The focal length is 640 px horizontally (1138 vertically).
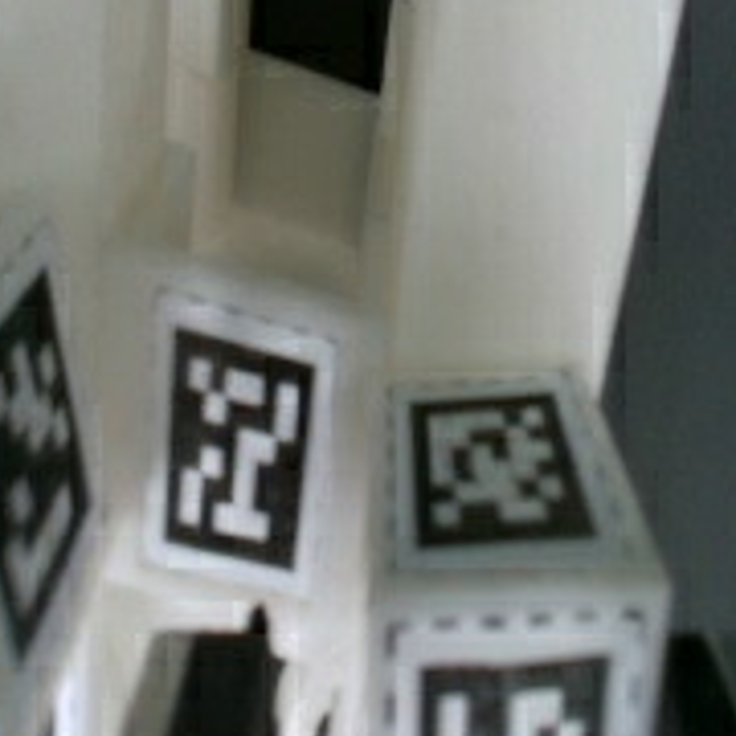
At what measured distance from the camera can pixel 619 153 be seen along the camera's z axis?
0.270 ft

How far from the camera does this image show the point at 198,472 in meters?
0.091

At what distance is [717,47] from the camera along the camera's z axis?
179 millimetres

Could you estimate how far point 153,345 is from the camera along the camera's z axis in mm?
87

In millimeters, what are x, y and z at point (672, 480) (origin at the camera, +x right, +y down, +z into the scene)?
(101, 21, 210)

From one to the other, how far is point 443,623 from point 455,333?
2.7cm

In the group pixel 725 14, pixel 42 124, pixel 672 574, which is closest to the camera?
pixel 42 124

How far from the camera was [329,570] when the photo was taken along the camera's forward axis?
3.69 inches

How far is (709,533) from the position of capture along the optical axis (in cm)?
21.5

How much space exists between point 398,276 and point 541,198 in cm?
2.0

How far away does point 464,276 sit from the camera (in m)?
0.082

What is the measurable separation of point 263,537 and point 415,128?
3.9 cm

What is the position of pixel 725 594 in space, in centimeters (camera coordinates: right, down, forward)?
(12.4, 4.4, 22.0)

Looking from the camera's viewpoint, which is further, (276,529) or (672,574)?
(672,574)

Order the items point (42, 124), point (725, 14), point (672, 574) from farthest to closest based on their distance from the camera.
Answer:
point (672, 574) → point (725, 14) → point (42, 124)

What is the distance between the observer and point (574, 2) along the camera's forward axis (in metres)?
0.078

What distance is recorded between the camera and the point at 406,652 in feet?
0.202

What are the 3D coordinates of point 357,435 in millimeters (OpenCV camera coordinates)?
(-1, 5, 89)

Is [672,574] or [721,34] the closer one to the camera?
[721,34]

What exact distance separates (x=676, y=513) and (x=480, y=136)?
163 mm

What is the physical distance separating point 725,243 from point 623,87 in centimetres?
13.6

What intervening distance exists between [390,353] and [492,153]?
0.79 inches

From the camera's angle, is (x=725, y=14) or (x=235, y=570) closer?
(x=235, y=570)
